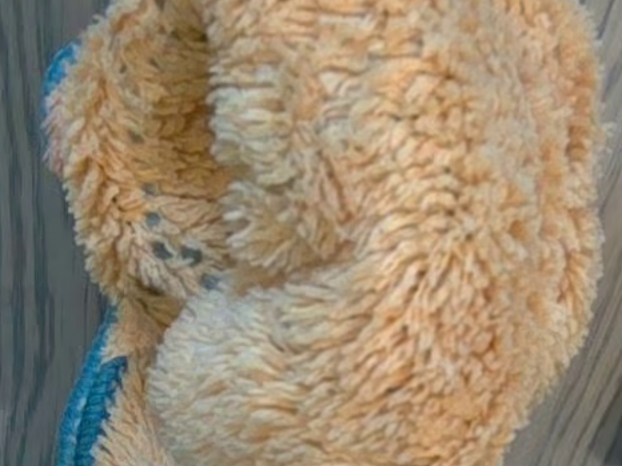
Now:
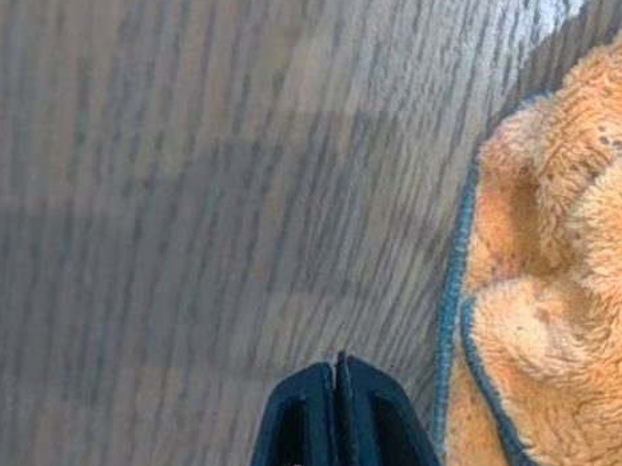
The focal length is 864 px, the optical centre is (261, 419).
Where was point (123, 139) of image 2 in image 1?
out of view
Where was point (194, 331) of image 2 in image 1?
out of view
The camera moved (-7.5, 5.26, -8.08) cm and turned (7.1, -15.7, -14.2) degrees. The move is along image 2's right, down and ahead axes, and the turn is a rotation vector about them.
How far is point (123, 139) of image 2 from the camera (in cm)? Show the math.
In image 1: out of view, so can't triangulate
Estimated depth ≈ 26.1 cm
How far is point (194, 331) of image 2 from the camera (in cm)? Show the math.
In image 1: out of view, so can't triangulate
Estimated depth ≈ 28.7 cm
